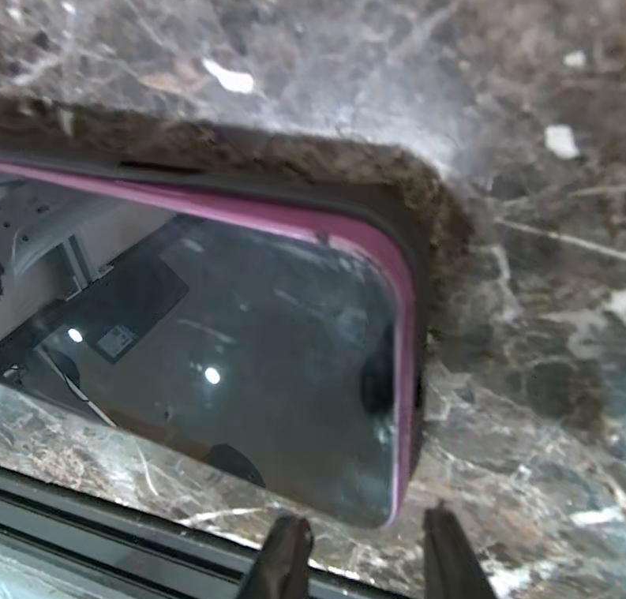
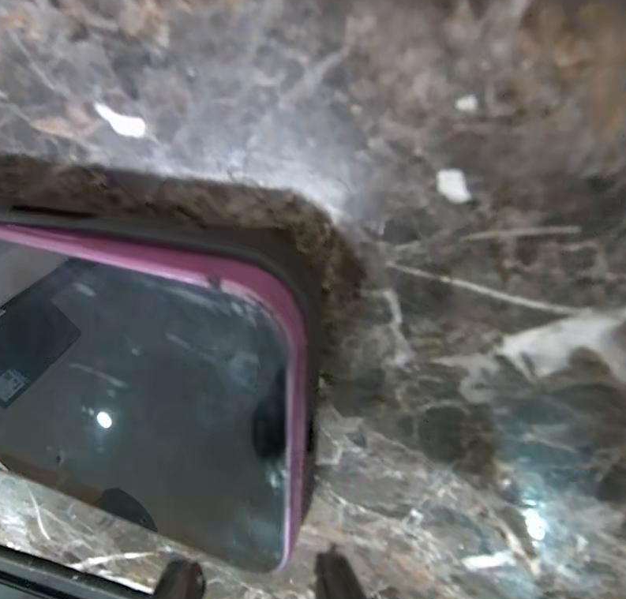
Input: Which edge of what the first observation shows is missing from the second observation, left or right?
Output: Left
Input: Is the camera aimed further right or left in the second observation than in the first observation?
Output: Right
